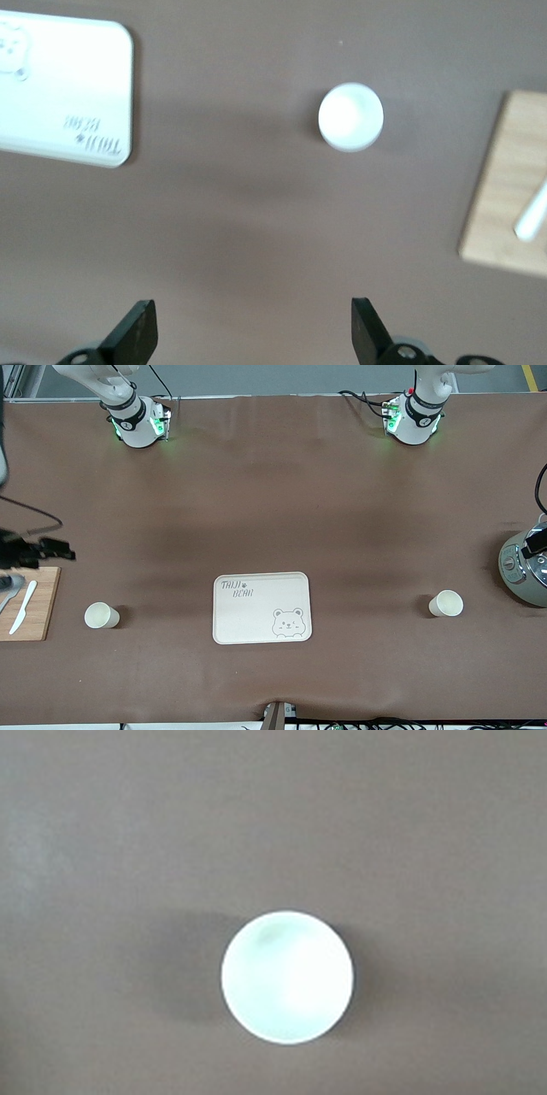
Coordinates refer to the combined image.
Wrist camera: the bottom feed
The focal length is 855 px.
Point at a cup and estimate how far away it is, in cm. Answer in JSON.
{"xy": [286, 977], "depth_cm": 51.6}
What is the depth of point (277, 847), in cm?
57.7
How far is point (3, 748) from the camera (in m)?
0.566
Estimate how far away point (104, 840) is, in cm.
57.3
